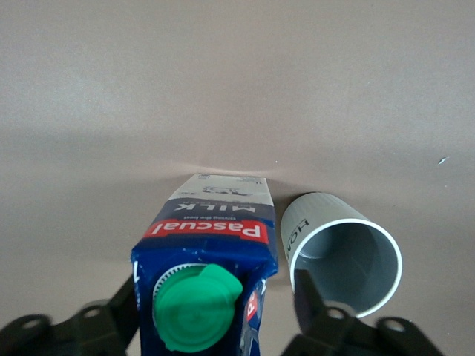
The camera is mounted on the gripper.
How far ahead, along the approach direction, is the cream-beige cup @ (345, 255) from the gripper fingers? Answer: 11.8 centimeters.
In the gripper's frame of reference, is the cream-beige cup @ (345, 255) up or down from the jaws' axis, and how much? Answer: 2.2 centimeters down.
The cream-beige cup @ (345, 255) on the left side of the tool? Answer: No.
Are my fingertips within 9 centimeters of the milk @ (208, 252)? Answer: Yes.
